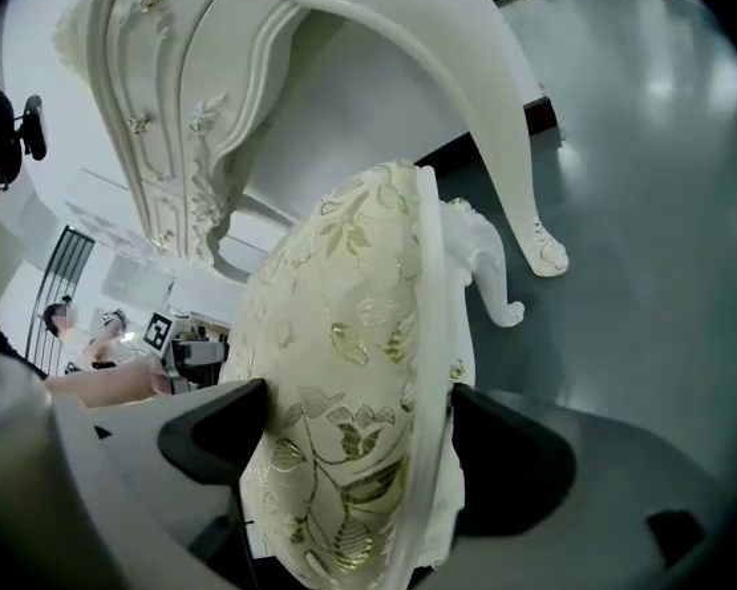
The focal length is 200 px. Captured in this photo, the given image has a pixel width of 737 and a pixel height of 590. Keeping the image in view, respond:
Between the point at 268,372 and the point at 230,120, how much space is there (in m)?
0.254

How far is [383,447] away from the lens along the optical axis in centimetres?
5.6

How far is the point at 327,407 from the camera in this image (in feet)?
0.226

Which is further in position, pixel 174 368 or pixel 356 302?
pixel 174 368

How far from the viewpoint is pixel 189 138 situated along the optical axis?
0.160 metres

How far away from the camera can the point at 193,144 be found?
169 mm

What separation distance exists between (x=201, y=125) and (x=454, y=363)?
0.334m

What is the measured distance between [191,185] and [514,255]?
672mm

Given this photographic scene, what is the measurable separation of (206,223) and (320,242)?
0.473 metres

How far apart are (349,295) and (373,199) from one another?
5.0 centimetres

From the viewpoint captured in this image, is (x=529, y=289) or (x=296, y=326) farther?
(x=529, y=289)

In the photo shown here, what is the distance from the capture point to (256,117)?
0.147 metres

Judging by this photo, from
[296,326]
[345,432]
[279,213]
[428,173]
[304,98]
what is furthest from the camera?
[279,213]

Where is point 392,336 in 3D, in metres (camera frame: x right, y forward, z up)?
(0.008, 0.070, -0.015)

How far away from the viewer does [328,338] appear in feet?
0.273

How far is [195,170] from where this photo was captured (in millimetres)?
222

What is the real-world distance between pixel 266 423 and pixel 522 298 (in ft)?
1.483

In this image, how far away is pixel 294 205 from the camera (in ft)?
1.945

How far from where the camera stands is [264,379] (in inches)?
3.42

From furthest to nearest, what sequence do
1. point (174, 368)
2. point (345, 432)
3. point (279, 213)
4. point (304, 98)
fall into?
point (279, 213) → point (304, 98) → point (174, 368) → point (345, 432)

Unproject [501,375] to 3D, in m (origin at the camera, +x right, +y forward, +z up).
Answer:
(0.258, 0.343, -0.157)

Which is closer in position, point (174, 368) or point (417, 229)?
point (417, 229)

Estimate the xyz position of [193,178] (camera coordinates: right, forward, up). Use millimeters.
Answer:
(-304, 241, 202)
